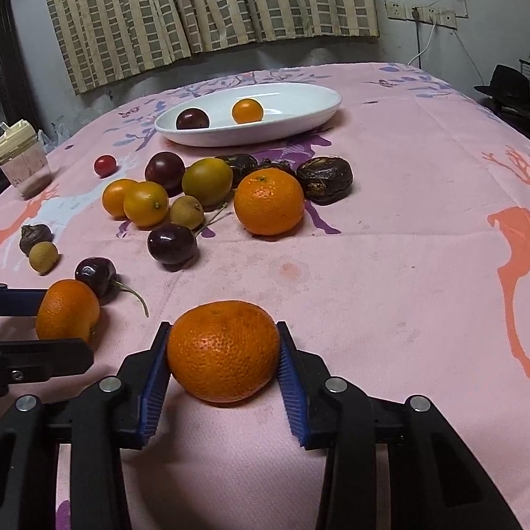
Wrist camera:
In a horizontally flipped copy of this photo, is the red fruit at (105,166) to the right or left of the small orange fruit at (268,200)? Right
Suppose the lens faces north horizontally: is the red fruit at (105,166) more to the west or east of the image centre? West
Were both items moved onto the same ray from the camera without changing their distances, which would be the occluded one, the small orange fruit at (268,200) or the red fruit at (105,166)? The red fruit
